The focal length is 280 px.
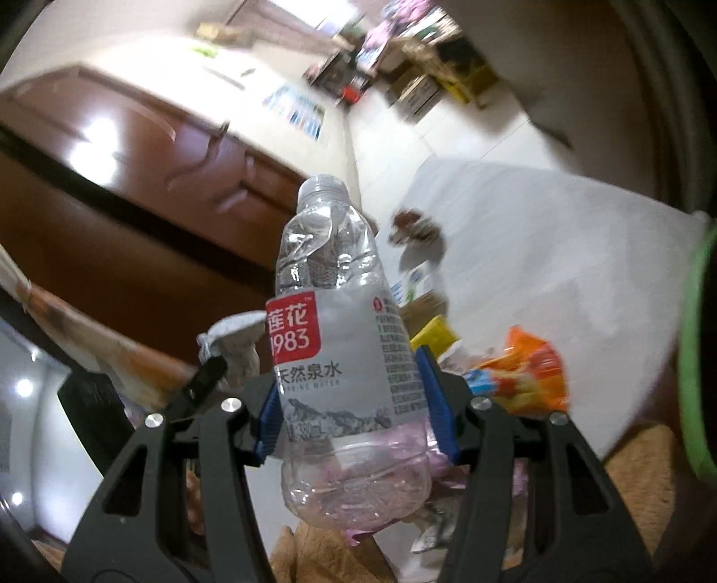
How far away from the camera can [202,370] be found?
7.12 inches

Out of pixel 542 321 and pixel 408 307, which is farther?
pixel 408 307

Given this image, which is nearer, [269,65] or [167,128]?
[167,128]

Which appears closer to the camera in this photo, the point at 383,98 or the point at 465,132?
the point at 465,132

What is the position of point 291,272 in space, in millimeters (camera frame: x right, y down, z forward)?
(-26, -4, 110)

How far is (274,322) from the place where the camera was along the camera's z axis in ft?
0.318

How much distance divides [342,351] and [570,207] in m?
0.321

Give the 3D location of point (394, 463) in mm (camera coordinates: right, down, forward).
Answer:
(13, 62, 78)

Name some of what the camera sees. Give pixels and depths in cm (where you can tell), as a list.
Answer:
- orange snack bag [524,368]: 19.8 cm
- empty clear plastic water bottle [334,341]

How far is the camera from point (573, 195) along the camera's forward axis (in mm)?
243

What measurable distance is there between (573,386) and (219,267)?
695mm

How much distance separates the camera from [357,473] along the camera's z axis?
75 mm

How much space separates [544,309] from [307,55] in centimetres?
432.9

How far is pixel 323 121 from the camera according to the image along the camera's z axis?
94.25 inches

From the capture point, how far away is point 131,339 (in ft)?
1.242

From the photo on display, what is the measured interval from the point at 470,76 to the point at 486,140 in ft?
1.380

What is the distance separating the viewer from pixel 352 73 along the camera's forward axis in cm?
312.0

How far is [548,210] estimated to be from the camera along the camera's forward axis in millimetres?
269
